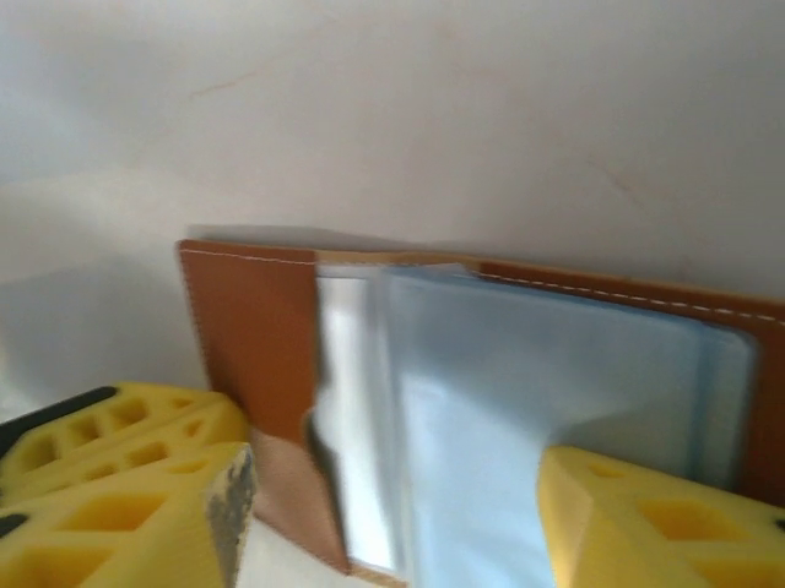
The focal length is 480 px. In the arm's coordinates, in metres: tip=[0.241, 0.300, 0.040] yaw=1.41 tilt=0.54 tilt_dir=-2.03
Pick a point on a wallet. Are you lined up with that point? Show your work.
Wallet: pixel (405, 385)
Spot straight below the gripper: (440, 417)
Error right in the image ≈ -0.010 m
Error up in the image ≈ 0.004 m
Image right, in the arm's axes = (cos(yaw), sin(yaw)) = (cos(1.41), sin(1.41)) = (0.160, 0.987)
Image up, in the arm's axes = (-sin(yaw), cos(yaw)) = (-0.987, 0.160)
Move = error right · image right + error up · image up = -0.010 · (0.160, 0.987) + 0.004 · (-0.987, 0.160) = (-0.006, -0.009) m
Target = tip + move = (0.241, 0.300) + (-0.006, -0.009) = (0.235, 0.291) m
Length of the move = √((-0.006)² + (-0.009)²) = 0.011 m
Lined up (within 0.02 m)? 0.011 < 0.02, so yes
